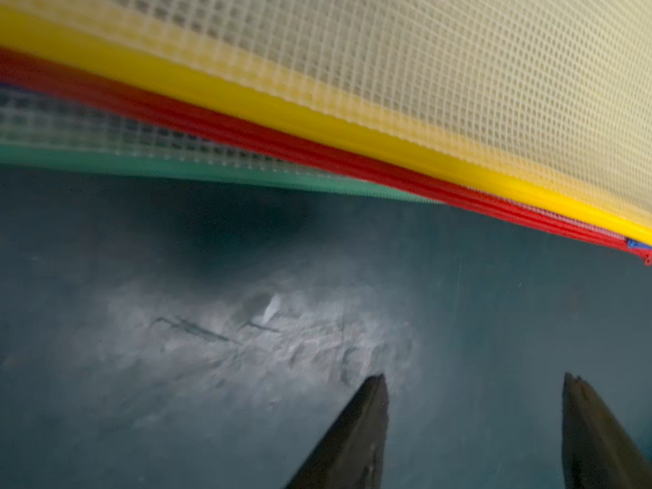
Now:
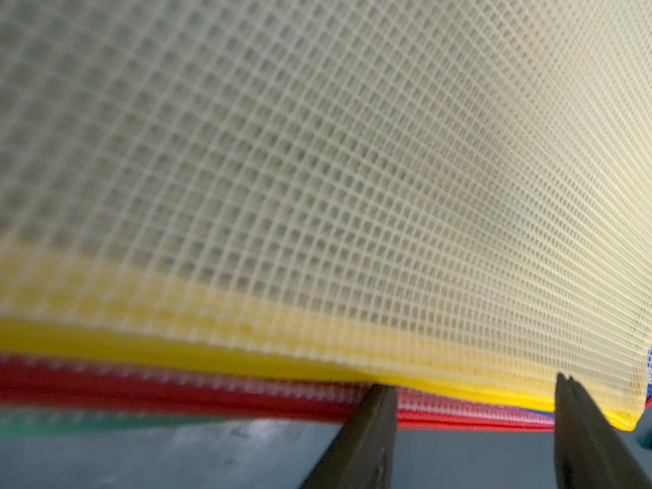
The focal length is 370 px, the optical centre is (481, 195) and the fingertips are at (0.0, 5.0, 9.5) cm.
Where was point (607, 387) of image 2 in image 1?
[646, 211]
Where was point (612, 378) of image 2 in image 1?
out of view
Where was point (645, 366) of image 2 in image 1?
out of view
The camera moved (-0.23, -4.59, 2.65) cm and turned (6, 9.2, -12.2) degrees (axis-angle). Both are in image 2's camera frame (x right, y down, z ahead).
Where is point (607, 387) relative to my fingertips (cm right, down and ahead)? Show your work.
Match in image 1: (646, 211)
Lens distortion: small, but non-square pixels can throw off triangulation
Depth by eye ≈ 16.9 cm
Right of the camera ≈ 5.8 cm
Down from the camera ≈ 8.2 cm
Offset = (right, down, depth) - fingertips = (5.8, 8.2, 16.9) - (0.0, 5.0, 9.5) = (5.8, 3.2, 7.4) cm
Between the fingers? no
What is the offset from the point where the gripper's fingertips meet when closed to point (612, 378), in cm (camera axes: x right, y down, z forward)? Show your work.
Match in image 1: out of view, so can't triangulate
Depth by eye ≈ 17.1 cm
Right of the camera ≈ 6.1 cm
Down from the camera ≈ 7.9 cm
Offset = (right, down, depth) - fingertips = (6.1, 7.9, 17.1) - (0.0, 5.0, 9.5) = (6.1, 2.9, 7.6) cm
Between the fingers? no
